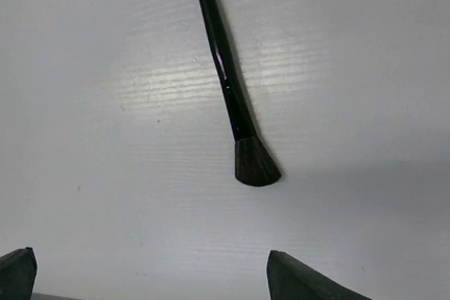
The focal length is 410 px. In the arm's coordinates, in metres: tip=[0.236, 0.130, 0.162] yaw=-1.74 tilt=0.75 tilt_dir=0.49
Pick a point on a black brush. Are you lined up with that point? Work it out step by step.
Black brush: at (231, 95)
Spot straight below the gripper: (265, 181)
Offset right in the image ~ -0.025 m
Offset up in the image ~ 0.053 m
Image right, in the arm's axes = (cos(yaw), sin(yaw)) = (cos(-1.74), sin(-1.74)) = (-0.168, -0.986)
Image up, in the arm's axes = (-sin(yaw), cos(yaw)) = (0.986, -0.168)
Move = offset right * image right + offset up * image up = -0.025 * (-0.168, -0.986) + 0.053 * (0.986, -0.168) = (0.056, 0.016) m
Goal = tip + move = (0.236, 0.130) + (0.056, 0.016) = (0.292, 0.146) m
Distance to move = sqrt(0.056**2 + 0.016**2) = 0.058 m
Lined up (within 0.02 m)? 0.058 >= 0.02, so no
